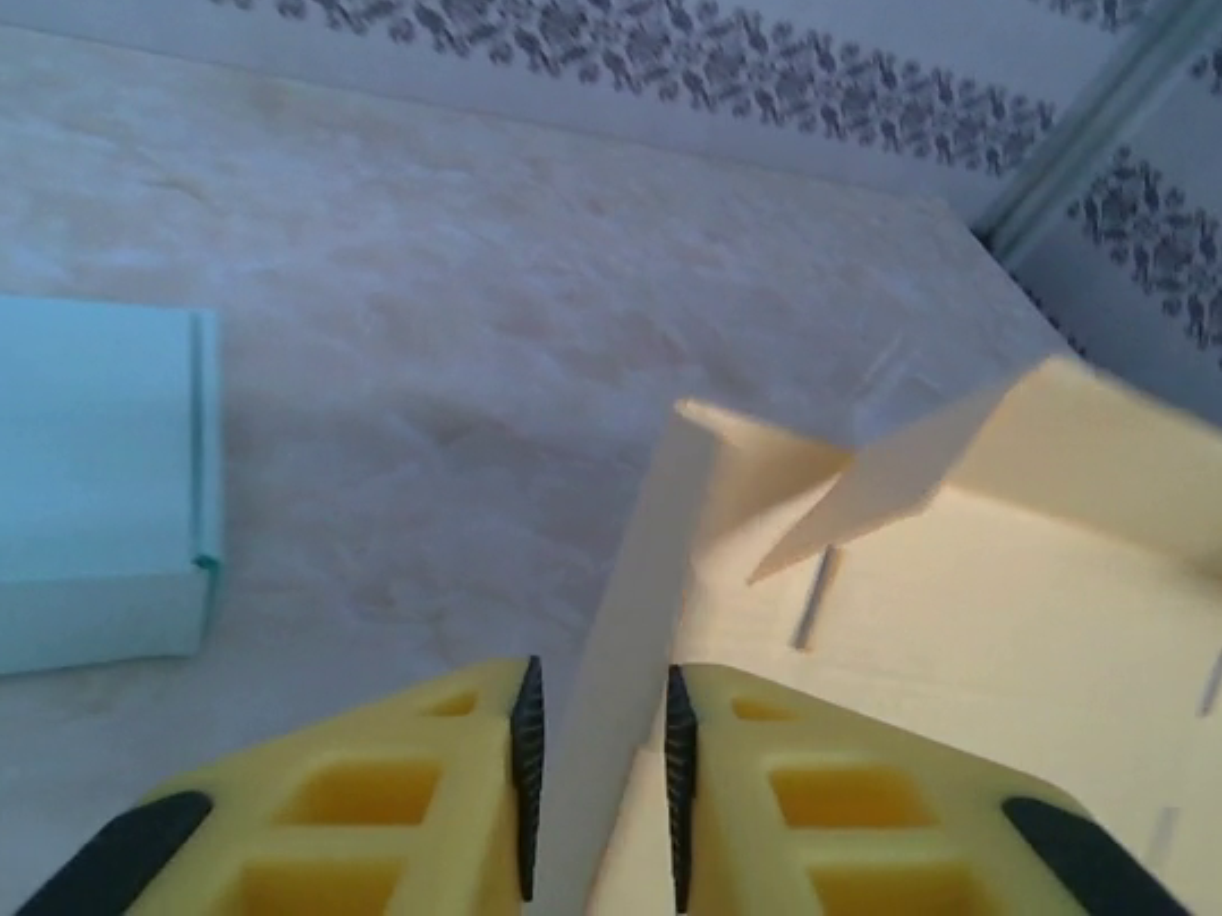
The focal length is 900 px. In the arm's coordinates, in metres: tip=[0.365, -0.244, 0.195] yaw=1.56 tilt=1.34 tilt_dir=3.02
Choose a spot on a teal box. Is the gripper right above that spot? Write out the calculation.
Teal box: pixel (32, 486)
Where the gripper would land: below the picture
Gap right in the picture ~ -0.102 m
Gap up in the picture ~ 0.109 m
Picture right, in the arm's axes = (cos(yaw), sin(yaw)) = (cos(1.56), sin(1.56)) = (0.011, 1.000)
Picture up, in the arm's axes = (-sin(yaw), cos(yaw)) = (-1.000, 0.011)
Move = gap right * picture right + gap up * picture up = -0.102 * (0.011, 1.000) + 0.109 * (-1.000, 0.011) = (-0.110, -0.101) m
New position = tip + move = (0.365, -0.244) + (-0.110, -0.101) = (0.255, -0.345) m
Length of the move = sqrt((-0.110)**2 + (-0.101)**2) = 0.149 m
Lined up (within 0.02 m)? 0.149 >= 0.02, so no
